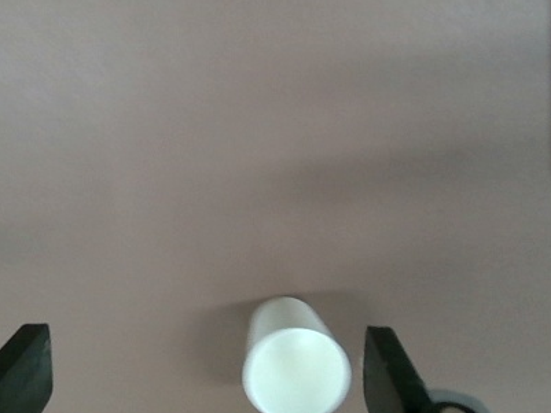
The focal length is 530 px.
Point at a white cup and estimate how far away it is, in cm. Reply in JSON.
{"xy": [296, 368], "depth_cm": 39.9}
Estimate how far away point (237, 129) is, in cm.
45.3
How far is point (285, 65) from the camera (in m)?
0.446
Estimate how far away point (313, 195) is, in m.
0.464
